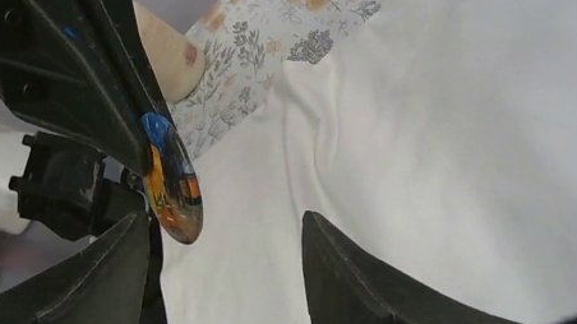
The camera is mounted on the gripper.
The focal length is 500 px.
distance from fingertips to the cloth at <462, 137>: 229 millimetres
